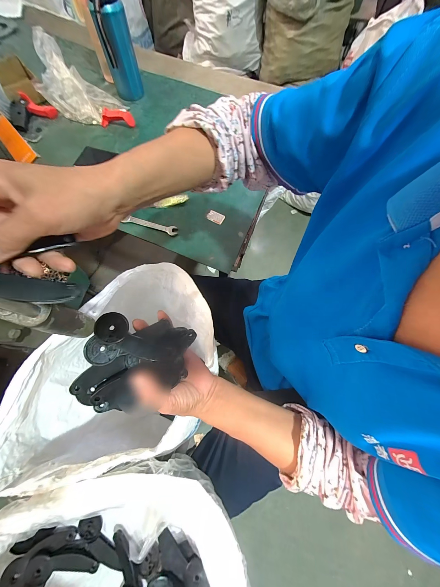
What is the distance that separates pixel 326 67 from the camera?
3.235ft

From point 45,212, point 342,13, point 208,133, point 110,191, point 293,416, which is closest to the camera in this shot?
point 45,212

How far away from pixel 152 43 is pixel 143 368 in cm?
159.9

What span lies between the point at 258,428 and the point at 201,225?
0.415 metres

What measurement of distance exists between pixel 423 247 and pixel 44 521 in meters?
0.458

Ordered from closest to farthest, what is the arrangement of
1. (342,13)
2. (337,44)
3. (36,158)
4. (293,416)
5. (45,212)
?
(45,212) → (293,416) → (36,158) → (342,13) → (337,44)

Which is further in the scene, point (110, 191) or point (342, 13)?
point (342, 13)

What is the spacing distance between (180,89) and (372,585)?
5.476ft

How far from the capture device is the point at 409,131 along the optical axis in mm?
150

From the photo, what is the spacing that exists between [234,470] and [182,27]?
2.161 meters

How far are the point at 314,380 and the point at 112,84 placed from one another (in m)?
0.863

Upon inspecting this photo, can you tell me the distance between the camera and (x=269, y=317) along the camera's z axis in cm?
40.4

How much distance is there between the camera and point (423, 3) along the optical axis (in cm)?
74.4

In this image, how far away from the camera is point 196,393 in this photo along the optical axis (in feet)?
0.875

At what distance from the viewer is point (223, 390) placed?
291mm

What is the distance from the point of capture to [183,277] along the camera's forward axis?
0.432m

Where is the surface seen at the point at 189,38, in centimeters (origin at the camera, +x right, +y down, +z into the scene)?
(-14.1, -118.5, 99.2)

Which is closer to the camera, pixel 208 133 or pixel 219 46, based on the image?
pixel 208 133

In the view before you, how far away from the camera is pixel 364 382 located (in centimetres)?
19.5

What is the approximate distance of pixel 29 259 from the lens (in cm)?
17.6

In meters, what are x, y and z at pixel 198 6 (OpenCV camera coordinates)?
(-0.090, -1.184, 0.881)

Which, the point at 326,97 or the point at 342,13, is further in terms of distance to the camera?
the point at 342,13

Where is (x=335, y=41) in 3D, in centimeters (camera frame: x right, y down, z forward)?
(48.0, -104.7, 88.9)
